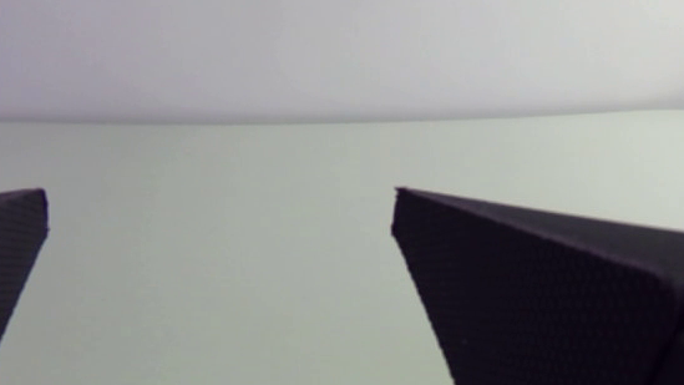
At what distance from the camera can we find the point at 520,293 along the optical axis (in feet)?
0.262

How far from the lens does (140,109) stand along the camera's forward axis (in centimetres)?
75.8

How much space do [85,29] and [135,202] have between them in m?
0.311

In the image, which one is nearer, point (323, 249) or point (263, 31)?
point (323, 249)

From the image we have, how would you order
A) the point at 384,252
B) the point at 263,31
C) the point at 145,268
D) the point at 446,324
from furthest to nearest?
the point at 263,31 → the point at 384,252 → the point at 145,268 → the point at 446,324

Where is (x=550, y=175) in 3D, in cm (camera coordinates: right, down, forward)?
(24.9, -1.0, 64.8)

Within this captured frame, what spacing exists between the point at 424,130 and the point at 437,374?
48.9 centimetres

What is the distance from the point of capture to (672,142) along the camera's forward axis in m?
0.750

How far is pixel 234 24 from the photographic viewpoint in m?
0.729

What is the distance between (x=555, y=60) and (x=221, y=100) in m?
0.525

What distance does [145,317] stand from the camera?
1.249ft

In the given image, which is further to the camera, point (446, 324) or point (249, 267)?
point (249, 267)

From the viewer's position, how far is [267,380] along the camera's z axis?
339mm

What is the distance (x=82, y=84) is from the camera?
2.381 feet

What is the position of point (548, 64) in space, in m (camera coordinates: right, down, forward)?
(0.335, -0.184, 0.847)

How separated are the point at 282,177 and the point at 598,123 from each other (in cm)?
52.6

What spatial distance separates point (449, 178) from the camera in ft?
2.104

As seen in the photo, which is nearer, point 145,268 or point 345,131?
point 145,268

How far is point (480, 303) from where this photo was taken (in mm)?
91

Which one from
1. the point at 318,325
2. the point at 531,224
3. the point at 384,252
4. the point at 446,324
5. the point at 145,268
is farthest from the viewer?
the point at 384,252

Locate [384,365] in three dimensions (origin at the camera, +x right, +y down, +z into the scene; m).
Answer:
(0.031, 0.113, 0.359)

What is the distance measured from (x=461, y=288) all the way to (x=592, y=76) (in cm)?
89.6

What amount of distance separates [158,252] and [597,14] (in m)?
0.754
